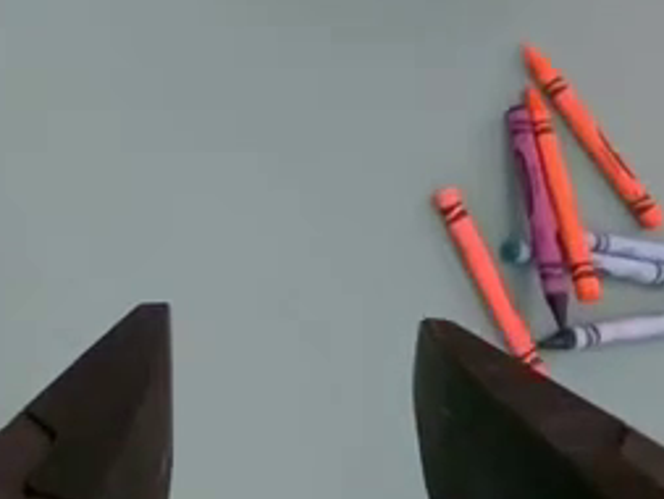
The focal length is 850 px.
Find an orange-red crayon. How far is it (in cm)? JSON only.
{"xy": [544, 74], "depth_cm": 35.7}
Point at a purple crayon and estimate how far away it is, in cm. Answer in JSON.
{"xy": [520, 130], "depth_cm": 34.3}
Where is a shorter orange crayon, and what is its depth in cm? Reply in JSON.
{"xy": [452, 206], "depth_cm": 32.5}
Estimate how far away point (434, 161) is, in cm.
33.2
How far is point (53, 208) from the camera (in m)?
0.278
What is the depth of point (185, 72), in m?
0.307
